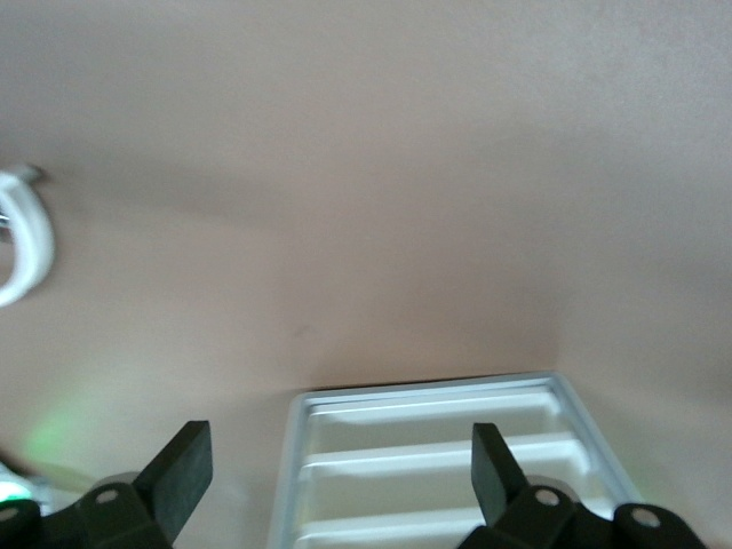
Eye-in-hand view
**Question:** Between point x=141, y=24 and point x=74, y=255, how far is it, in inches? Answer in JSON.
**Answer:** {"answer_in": 8.4}

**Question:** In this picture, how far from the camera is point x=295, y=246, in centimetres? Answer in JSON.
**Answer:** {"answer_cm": 40.3}

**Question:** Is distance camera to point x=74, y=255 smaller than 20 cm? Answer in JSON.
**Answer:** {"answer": false}

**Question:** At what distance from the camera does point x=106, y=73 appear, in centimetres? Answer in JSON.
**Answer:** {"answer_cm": 33.2}

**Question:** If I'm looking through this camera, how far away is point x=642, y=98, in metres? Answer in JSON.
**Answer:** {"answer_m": 0.343}

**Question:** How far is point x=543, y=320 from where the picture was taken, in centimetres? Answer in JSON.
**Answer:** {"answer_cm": 44.6}

